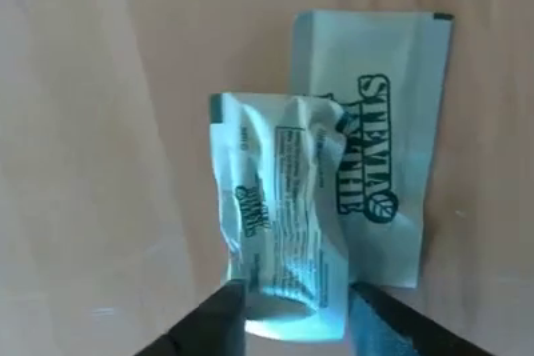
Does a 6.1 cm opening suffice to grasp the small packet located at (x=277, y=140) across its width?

Yes

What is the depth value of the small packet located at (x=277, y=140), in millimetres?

87

